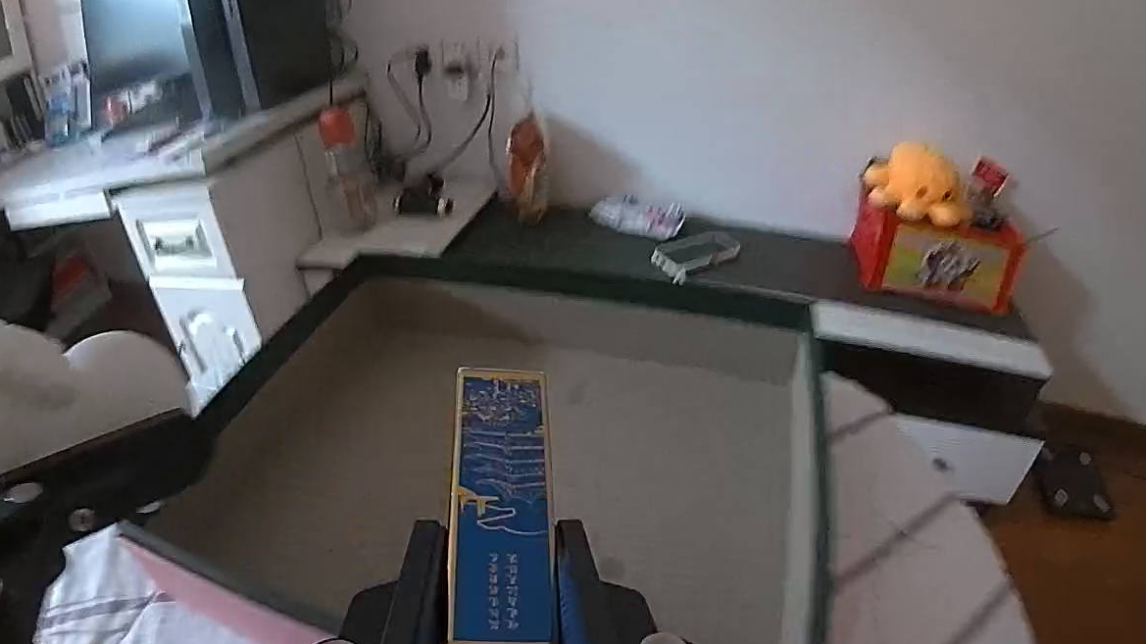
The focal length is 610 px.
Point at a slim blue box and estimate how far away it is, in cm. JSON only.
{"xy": [503, 502], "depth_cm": 10.9}
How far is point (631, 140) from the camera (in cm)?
113.1
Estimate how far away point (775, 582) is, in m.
0.220
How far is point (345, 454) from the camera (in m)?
0.302
